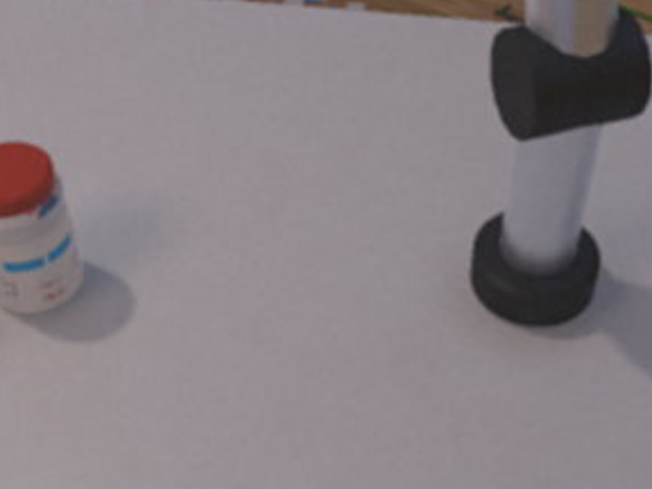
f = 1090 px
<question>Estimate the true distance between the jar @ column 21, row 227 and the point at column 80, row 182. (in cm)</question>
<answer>15.4 cm</answer>
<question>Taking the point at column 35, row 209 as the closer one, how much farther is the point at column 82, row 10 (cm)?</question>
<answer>30.2 cm</answer>
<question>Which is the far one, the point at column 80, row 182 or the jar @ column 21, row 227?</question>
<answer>the point at column 80, row 182</answer>
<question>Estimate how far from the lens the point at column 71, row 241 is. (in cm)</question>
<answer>71.0 cm</answer>
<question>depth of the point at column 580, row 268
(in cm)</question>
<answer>70.2 cm</answer>
